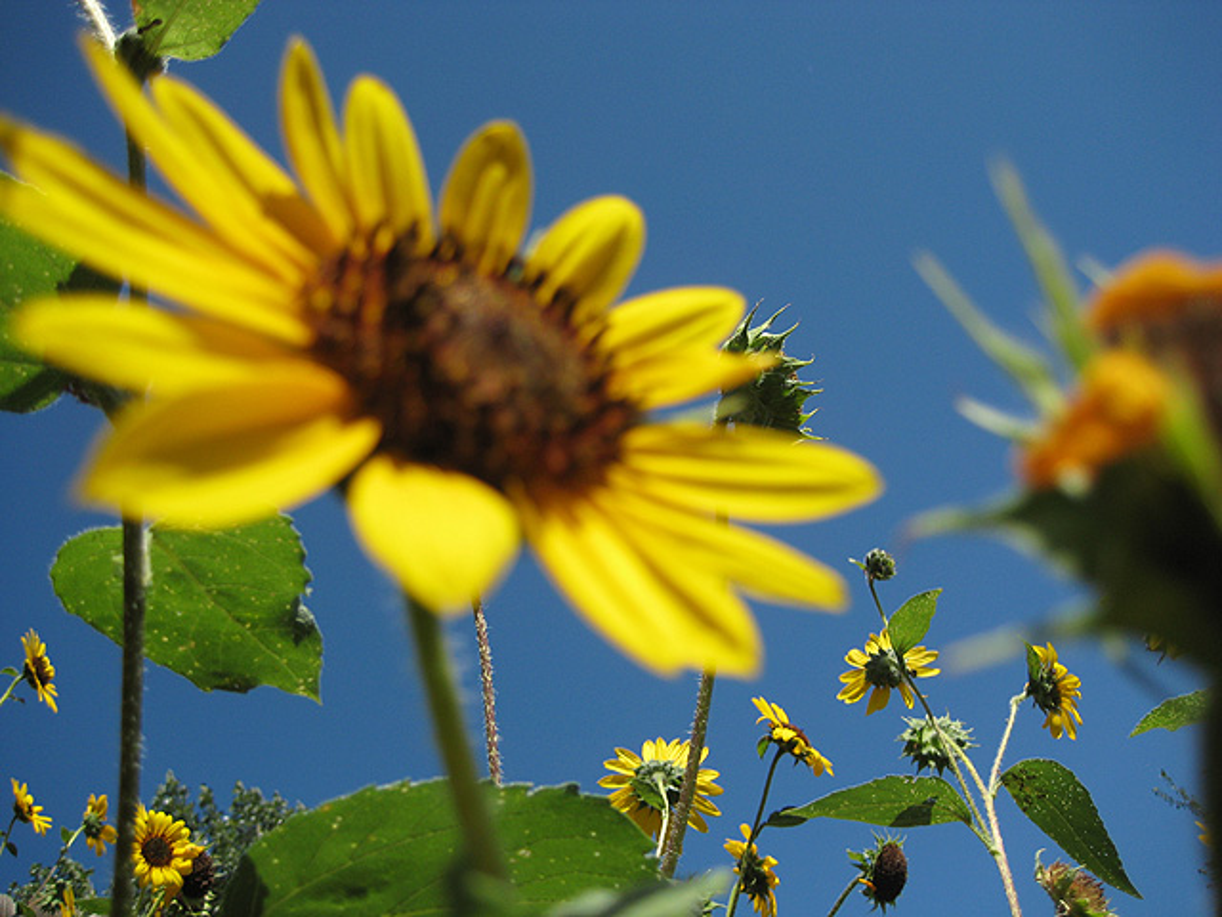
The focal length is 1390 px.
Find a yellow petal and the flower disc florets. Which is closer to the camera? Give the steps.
Yellow petal: at (230, 451), depth ≈ 12.2 cm
Flower disc florets: at (466, 367), depth ≈ 14.7 cm
Compare the depths: 12.2 < 14.7
Answer: yellow petal
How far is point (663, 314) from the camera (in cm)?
17.9
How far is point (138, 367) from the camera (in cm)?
11.8
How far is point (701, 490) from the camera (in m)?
0.153
